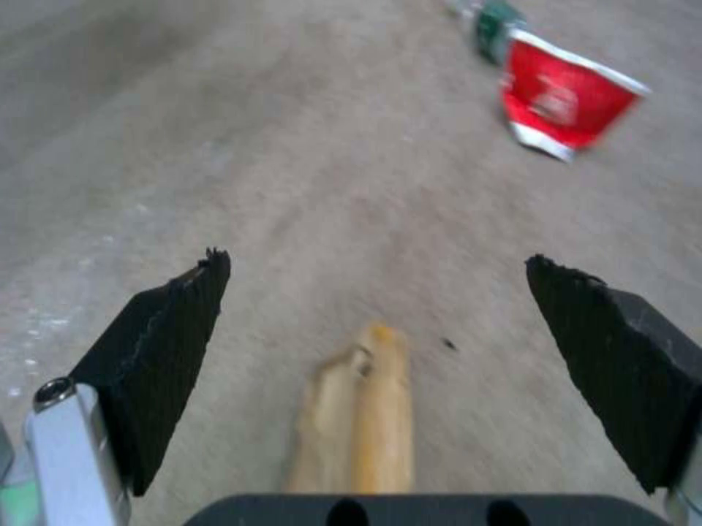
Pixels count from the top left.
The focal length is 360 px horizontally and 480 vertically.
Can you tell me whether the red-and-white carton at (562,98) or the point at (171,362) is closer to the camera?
point at (171,362)

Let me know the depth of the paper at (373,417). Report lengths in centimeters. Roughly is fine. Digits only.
26

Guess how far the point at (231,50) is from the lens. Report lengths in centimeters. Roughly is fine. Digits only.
54

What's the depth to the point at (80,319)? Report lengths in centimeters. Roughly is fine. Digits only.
32

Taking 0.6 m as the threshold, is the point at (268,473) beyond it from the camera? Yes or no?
no

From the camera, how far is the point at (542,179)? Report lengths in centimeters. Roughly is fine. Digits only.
46

